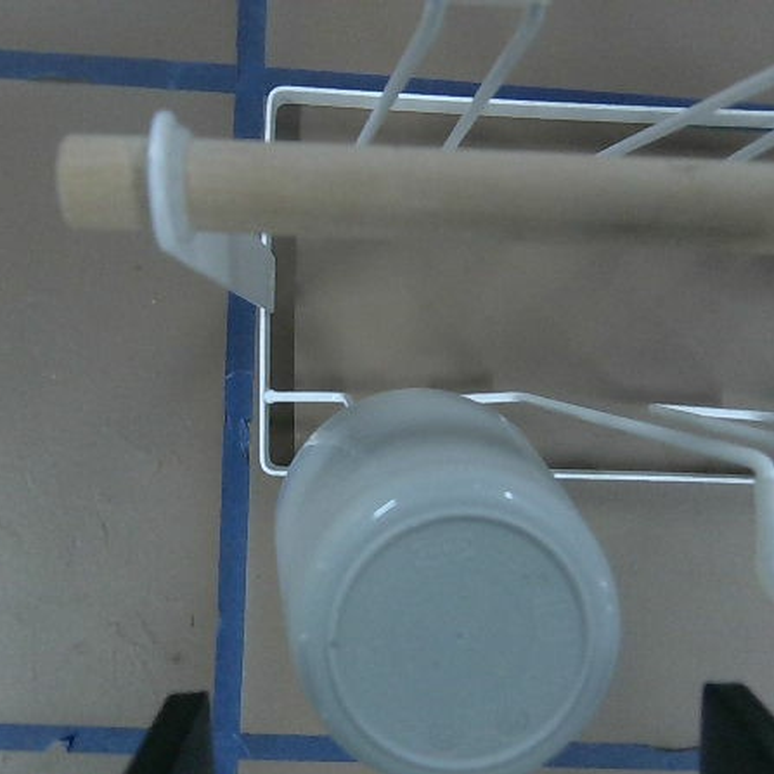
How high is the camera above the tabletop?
28.7 centimeters
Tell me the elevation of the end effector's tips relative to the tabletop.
13.2 centimeters
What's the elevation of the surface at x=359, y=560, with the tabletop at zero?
15.7 centimeters
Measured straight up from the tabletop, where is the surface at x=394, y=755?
15.8 centimeters
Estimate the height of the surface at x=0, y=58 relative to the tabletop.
0.0 centimeters
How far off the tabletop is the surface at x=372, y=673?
15.7 centimeters
